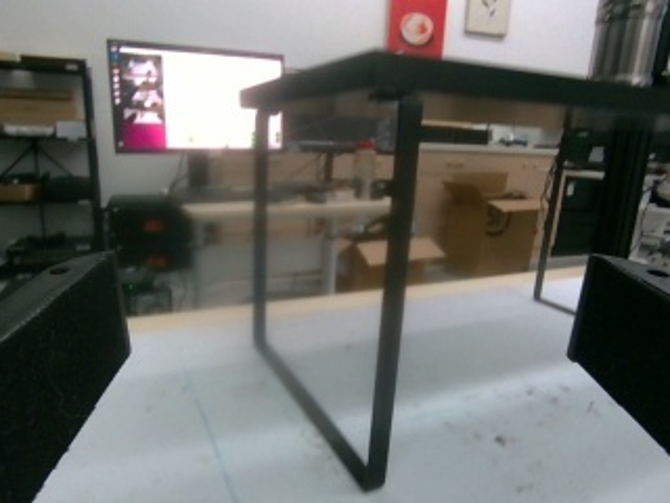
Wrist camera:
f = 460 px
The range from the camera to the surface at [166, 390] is 0.3 m.
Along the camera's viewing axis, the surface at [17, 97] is 2.4 m out.
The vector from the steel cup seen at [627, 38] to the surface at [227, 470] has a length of 0.4 m.
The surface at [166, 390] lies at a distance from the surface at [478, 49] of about 3.7 m.
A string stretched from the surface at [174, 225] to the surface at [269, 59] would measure 1.3 m.
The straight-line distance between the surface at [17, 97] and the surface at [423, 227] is 2.5 m.
